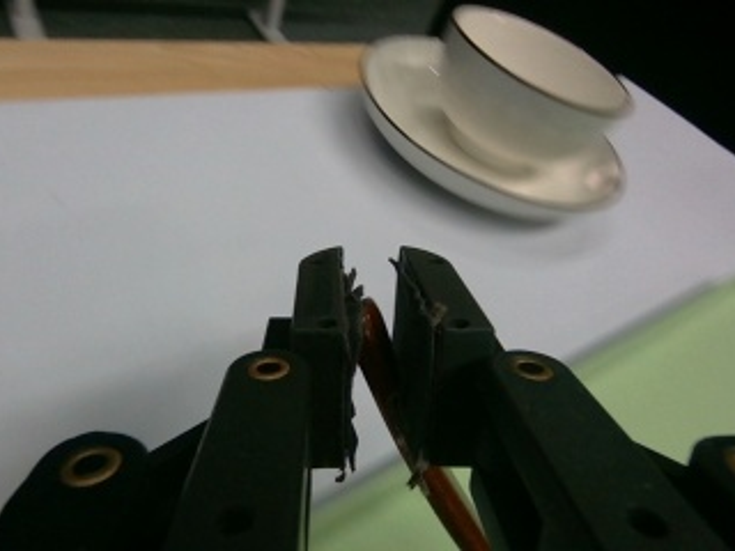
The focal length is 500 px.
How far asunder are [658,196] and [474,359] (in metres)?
0.393

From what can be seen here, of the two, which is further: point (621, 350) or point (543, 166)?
point (543, 166)

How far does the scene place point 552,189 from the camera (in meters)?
0.323

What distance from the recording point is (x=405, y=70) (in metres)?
0.358

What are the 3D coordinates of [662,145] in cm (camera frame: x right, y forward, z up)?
(26.9, 48.0, 11.9)

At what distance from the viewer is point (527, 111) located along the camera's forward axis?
27.1 cm

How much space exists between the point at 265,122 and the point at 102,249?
0.440 feet

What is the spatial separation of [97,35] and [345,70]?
1.399 meters

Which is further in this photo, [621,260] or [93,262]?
[621,260]

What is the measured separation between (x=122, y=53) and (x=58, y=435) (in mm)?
277

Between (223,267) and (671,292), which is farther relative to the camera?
(671,292)

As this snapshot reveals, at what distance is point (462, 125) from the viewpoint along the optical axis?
0.301 m

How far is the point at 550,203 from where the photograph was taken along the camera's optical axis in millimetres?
276

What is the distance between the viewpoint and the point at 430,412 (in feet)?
0.269

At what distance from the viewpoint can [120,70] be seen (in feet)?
1.021

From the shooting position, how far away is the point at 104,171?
224 mm

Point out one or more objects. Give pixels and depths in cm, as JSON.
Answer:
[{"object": "brown handle", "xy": [387, 379], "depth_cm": 10.0}]

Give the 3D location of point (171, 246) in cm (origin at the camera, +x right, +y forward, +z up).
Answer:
(-8.5, 20.9, 1.2)
